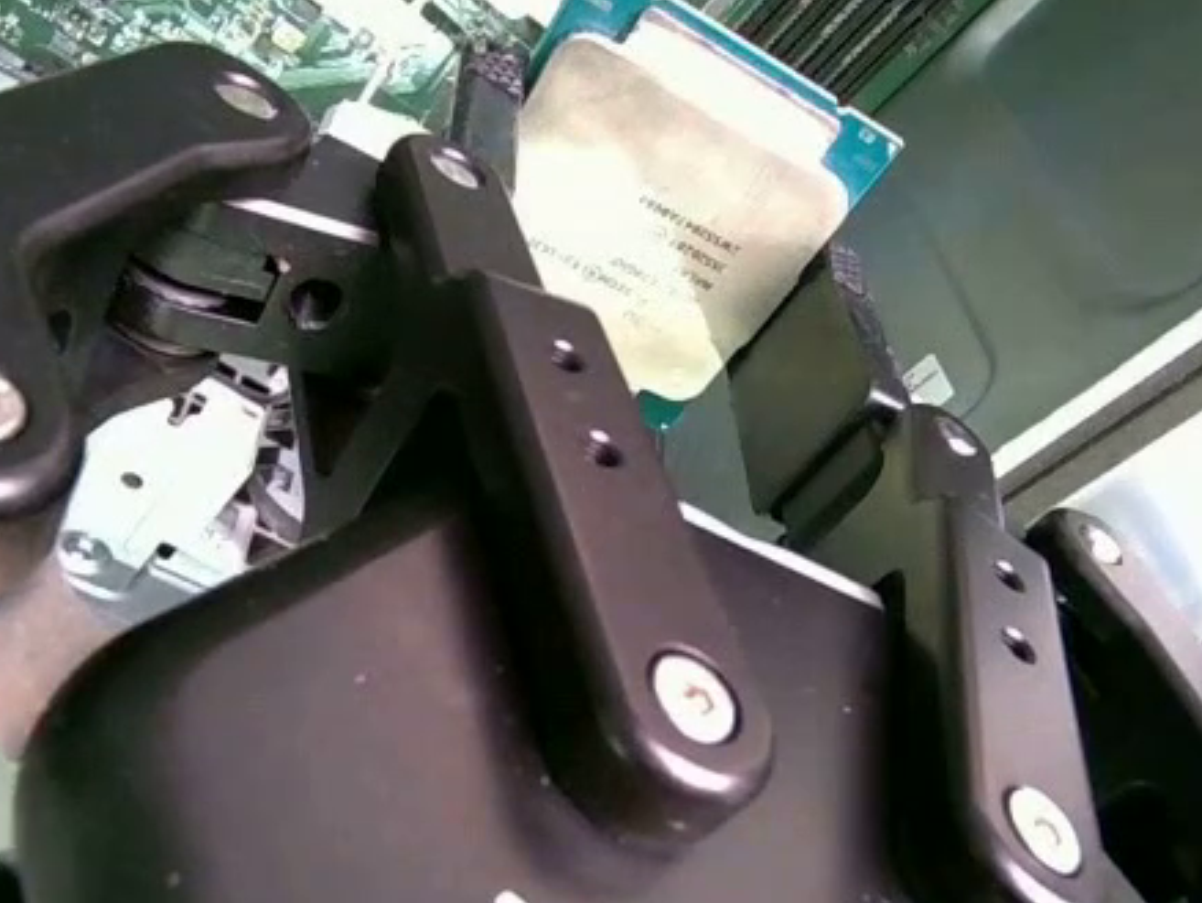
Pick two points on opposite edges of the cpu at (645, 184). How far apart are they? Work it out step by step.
Physical size ≈ 4.1 cm
Endpoints: (525, 106), (795, 281)
Apparent size = √((795 - 525)² + (281 - 106)²) = 322 px
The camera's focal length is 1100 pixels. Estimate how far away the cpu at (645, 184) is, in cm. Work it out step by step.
Depth = focal length × physical size / apparent size = 1100 × 4.1 / 322 = 14.0 cm
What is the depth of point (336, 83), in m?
0.302
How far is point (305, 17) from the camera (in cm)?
28.8
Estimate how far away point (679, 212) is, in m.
0.134
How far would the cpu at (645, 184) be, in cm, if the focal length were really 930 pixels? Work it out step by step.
Depth = focal length × physical size / apparent size = 930 × 4.1 / 322 = 11.8 cm
